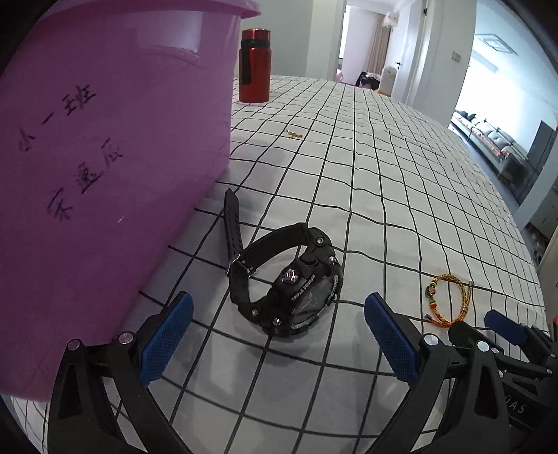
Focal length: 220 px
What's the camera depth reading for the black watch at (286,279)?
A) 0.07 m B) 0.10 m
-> B) 0.10 m
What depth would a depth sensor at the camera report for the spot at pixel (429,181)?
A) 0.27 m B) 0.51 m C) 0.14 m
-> A) 0.27 m
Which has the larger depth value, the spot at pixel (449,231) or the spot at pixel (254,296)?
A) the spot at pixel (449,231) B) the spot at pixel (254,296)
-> A) the spot at pixel (449,231)
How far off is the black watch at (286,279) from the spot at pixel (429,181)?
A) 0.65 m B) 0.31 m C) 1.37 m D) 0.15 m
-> B) 0.31 m
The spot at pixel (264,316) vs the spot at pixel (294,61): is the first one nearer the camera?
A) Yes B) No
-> A) Yes
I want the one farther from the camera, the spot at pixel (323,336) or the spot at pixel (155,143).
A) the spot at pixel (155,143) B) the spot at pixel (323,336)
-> B) the spot at pixel (323,336)
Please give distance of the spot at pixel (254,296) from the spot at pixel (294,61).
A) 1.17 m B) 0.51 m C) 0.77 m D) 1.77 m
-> D) 1.77 m
